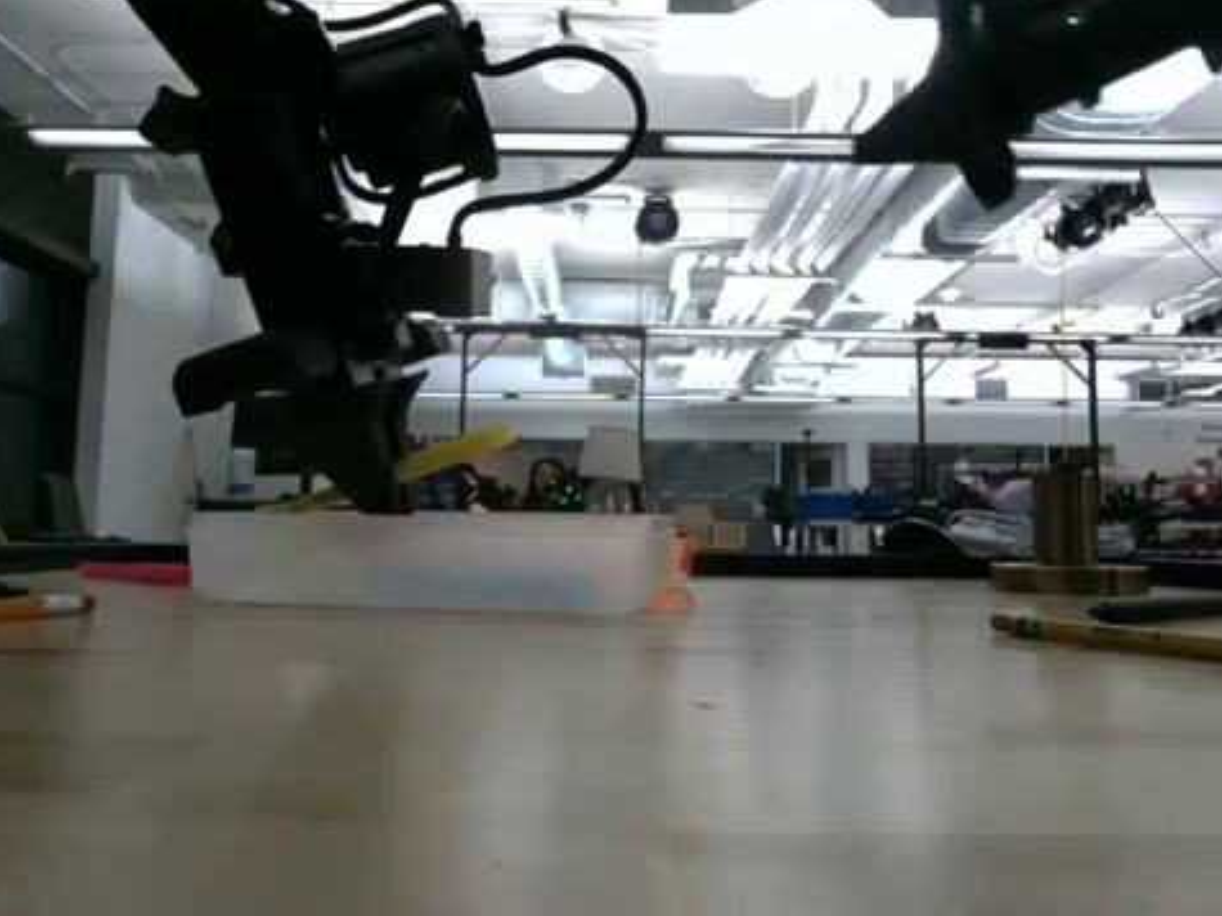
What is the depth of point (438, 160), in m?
0.392
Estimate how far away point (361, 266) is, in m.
0.370
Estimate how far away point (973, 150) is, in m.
0.536
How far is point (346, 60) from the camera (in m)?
0.390
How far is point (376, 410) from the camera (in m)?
0.384
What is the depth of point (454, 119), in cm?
37.8
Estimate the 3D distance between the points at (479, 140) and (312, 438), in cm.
15.8
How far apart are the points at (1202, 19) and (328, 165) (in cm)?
49.4
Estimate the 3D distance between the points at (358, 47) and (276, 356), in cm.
17.4
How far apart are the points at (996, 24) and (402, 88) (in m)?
0.312
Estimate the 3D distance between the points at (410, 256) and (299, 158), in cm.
6.8
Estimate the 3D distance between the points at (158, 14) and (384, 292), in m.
0.155
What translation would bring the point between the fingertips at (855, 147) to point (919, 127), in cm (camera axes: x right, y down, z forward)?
3.1, -0.2, -2.9
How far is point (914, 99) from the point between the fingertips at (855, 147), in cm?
4.4
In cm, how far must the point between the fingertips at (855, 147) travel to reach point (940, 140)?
5.2
